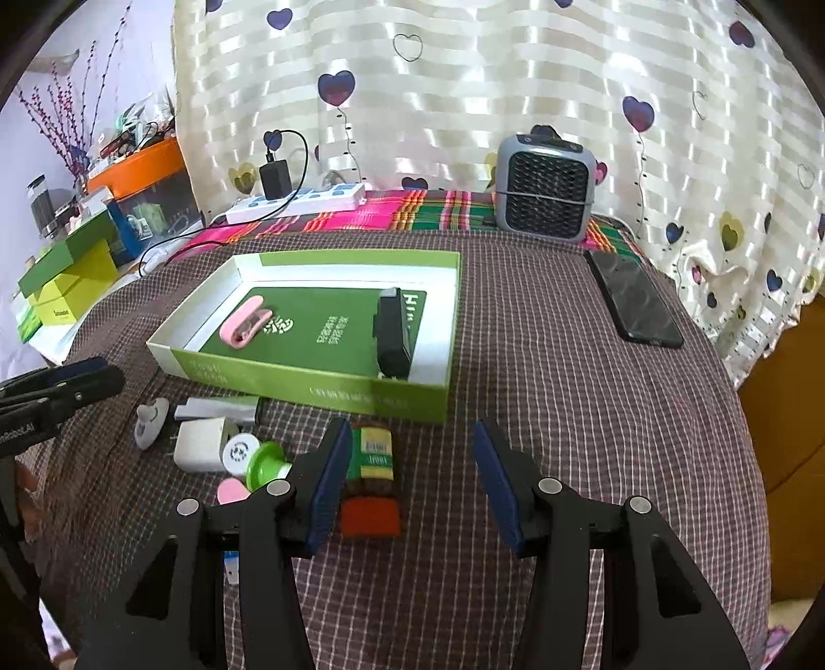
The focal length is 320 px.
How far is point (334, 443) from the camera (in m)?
0.098
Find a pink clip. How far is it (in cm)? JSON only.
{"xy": [245, 320], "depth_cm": 22.7}
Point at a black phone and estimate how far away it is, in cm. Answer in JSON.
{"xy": [637, 302], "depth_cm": 25.0}
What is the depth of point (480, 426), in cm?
11.0
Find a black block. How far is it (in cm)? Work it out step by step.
Pixel: (393, 335)
Endpoints: (374, 337), (409, 333)
Apparent size = √((409 − 374)² + (337 − 333)²) = 35 px
Actual size ≈ 2.3 cm
Depth = focal length × actual size ÷ apparent size = 320 × 2.3 ÷ 35 = 21.0 cm
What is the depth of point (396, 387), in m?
0.163
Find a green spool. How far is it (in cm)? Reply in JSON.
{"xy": [266, 464], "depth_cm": 14.1}
